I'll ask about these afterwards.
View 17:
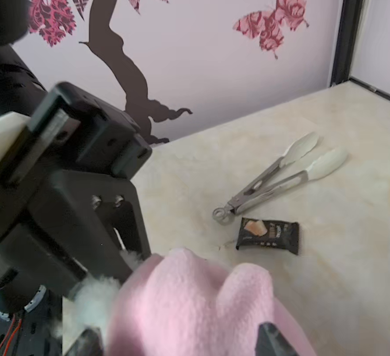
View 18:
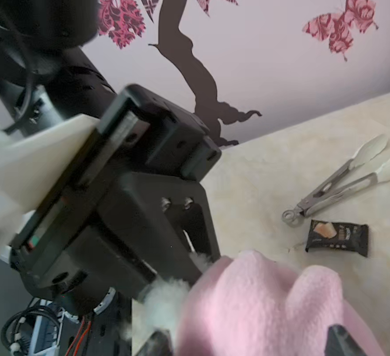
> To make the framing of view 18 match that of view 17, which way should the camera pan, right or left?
right
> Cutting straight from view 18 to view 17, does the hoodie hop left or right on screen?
left
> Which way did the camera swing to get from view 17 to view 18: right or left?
left
